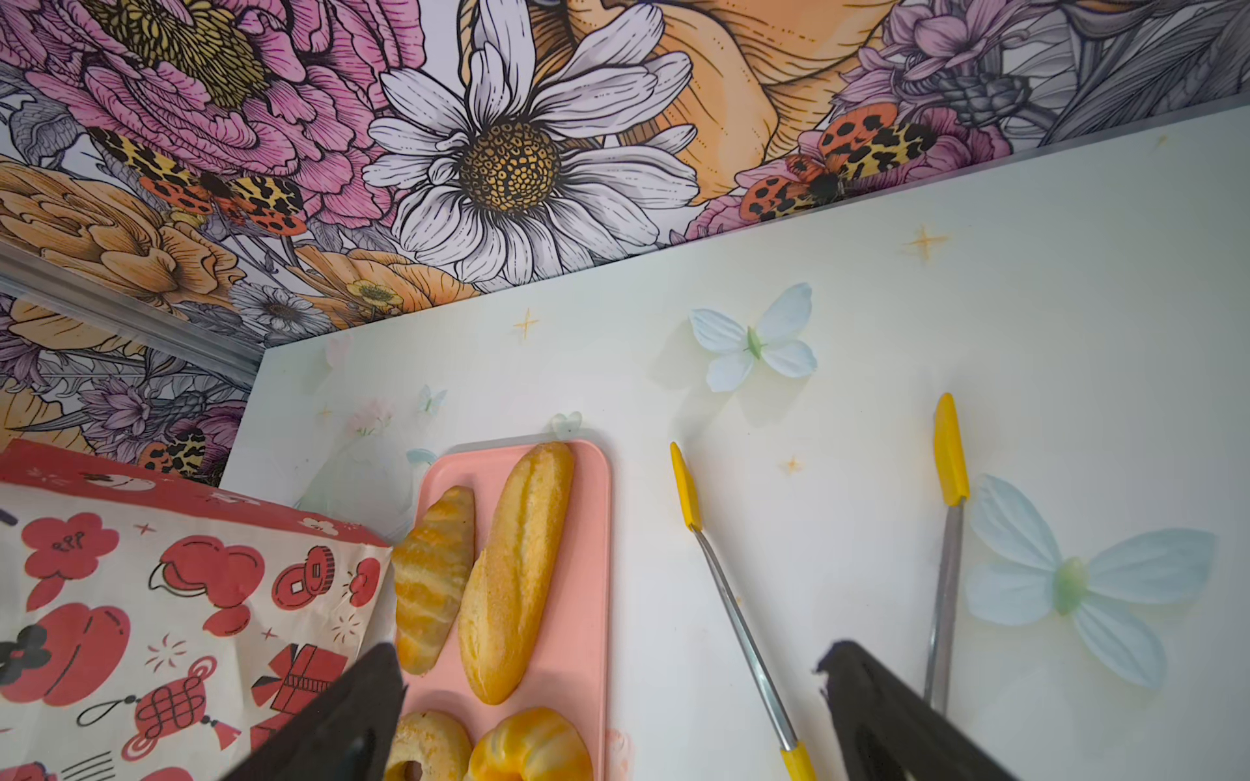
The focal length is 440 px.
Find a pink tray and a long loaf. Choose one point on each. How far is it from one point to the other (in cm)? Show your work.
Pink tray: at (566, 679), depth ≈ 34.7 cm
Long loaf: at (510, 581), depth ≈ 34.5 cm
Difference across the image ≈ 8.5 cm
Depth difference = 34.7 - 34.5 = 0.2 cm
Distance = √(difference across the image² + depth difference²) = √(8.5² + 0.2²) = 8.5 cm
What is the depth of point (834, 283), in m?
0.365
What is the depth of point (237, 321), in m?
0.660
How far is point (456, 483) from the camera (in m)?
0.464
